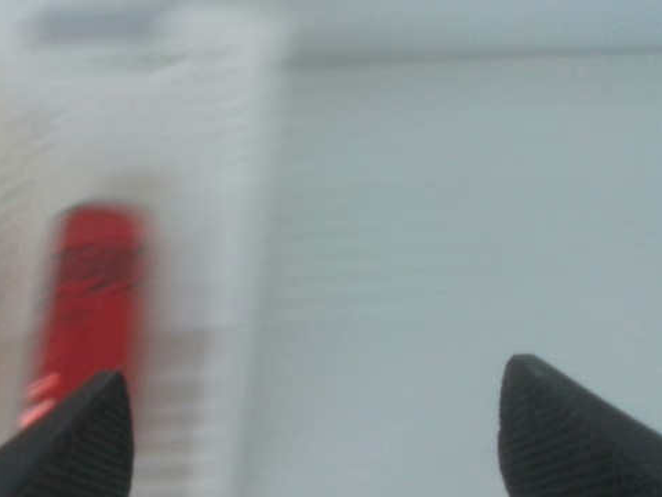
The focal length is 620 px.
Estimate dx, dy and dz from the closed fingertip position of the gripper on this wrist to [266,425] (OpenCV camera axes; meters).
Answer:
(-0.036, 0.078, 0.263)

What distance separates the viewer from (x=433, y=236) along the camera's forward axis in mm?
432

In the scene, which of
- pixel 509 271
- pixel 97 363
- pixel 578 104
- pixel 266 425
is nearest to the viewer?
pixel 97 363

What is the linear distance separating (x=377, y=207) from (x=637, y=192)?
0.582ft

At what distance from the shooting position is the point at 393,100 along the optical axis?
47.4 cm

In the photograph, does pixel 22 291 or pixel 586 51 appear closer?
pixel 22 291

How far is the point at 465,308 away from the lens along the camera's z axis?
41.4cm

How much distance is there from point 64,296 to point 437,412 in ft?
0.771

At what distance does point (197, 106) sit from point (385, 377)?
0.739ft

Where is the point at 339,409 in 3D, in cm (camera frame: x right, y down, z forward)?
(0.5, 10.0, 38.8)

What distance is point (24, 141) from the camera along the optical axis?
16.05 inches

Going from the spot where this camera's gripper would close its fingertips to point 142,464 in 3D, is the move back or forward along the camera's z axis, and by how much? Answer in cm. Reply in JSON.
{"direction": "forward", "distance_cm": 24.7}

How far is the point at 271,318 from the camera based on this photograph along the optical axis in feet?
1.341

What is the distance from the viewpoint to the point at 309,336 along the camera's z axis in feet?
1.329

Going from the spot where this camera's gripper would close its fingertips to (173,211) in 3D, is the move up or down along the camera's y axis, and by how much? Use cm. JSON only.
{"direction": "up", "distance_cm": 5.7}

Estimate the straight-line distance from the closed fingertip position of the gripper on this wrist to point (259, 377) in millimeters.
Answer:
282

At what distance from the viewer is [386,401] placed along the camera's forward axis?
39.1 centimetres

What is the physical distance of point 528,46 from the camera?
1.611ft

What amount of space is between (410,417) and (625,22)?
322 millimetres

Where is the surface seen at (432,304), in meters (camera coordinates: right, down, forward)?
(0.066, 0.037, 0.414)

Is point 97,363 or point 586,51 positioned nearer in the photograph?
point 97,363

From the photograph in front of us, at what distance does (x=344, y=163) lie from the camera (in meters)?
0.454

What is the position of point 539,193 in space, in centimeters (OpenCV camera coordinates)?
(14.4, -3.8, 44.4)

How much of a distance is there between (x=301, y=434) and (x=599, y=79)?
33.7 centimetres

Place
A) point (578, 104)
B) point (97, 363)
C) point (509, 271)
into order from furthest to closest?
point (578, 104) > point (509, 271) > point (97, 363)

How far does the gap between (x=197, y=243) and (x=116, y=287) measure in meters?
0.071

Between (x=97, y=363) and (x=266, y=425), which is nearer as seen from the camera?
(x=97, y=363)
